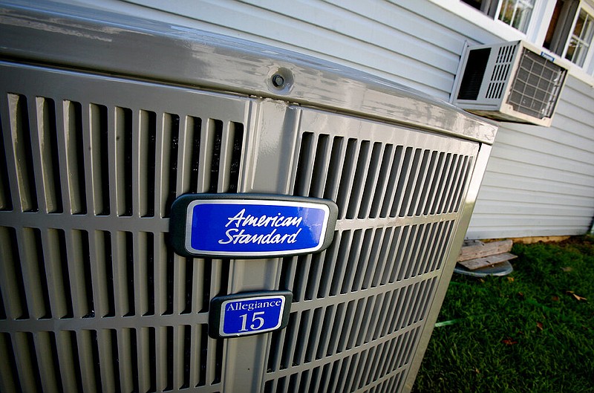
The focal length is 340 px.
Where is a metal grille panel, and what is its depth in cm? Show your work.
Position in the image: (367, 252)
Edges: (329, 390), (400, 127)
Span in pixels = sqrt((400 - 329)^2 + (390 - 127)^2) = 272 px
Real span ≈ 34.6 cm
Distance from the camera = focal length * real span / span in pixels = 340 * 34.6 / 272 = 43.2 cm
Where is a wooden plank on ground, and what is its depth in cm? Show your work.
Position in the image: (486, 261)
Edges: (459, 264), (517, 255)
Span in pixels = sqrt((517 - 459)^2 + (264 - 255)^2) = 59 px
Real span ≈ 32.8 cm
Distance from the camera = focal length * real span / span in pixels = 340 * 32.8 / 59 = 189.0 cm
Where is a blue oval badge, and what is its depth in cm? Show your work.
Position in the image: (251, 225)
Edges: (171, 225), (334, 225)
Span in pixels = 334 - 171 = 163 px
Real span ≈ 15.7 cm
Distance from the camera = focal length * real span / span in pixels = 340 * 15.7 / 163 = 32.7 cm
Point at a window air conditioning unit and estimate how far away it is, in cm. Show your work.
Position in the image: (510, 82)
Edges: (457, 78), (560, 88)
Span in pixels = sqrt((560 - 457)^2 + (88 - 78)^2) = 103 px
Real span ≈ 53.6 cm
Distance from the camera = focal length * real span / span in pixels = 340 * 53.6 / 103 = 176.9 cm
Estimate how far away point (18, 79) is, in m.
0.261
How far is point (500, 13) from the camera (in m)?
1.916
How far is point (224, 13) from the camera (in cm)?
124.3
